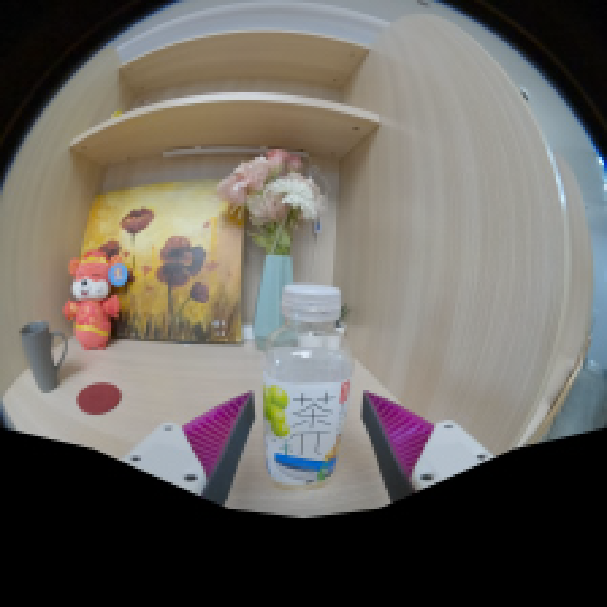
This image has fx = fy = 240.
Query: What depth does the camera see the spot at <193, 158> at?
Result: approx. 20.0 inches
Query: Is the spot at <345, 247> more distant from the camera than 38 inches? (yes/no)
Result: no
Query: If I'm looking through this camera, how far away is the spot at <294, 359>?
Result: approx. 5.5 inches
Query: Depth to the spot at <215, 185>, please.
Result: approx. 19.9 inches
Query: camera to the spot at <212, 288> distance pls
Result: approx. 19.7 inches
